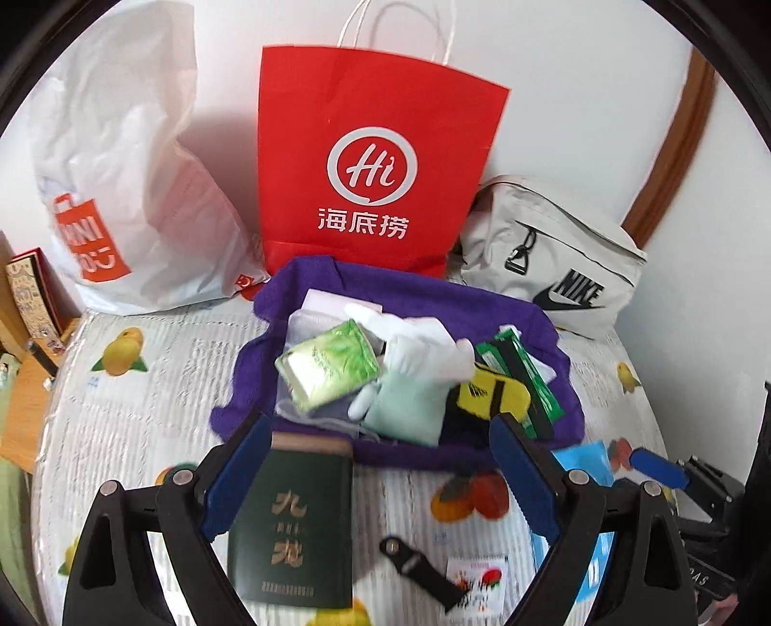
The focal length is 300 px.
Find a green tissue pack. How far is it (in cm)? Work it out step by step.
Location: (333, 364)
Edges: (287, 385), (371, 346)
Span in the image = √((371 − 287)² + (385 − 346)²) = 93 px
Physical span ≈ 7.6 cm
Distance = focal length × physical span / span in the image = 300 × 7.6 / 93 = 24.5 cm
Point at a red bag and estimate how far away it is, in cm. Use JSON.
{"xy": [373, 146], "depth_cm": 23.2}
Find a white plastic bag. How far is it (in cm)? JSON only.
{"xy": [148, 235], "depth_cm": 18.1}
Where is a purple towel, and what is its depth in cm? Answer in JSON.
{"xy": [472, 314], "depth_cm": 37.0}
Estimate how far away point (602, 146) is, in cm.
33.8
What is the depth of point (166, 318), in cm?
27.9
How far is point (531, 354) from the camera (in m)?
0.35
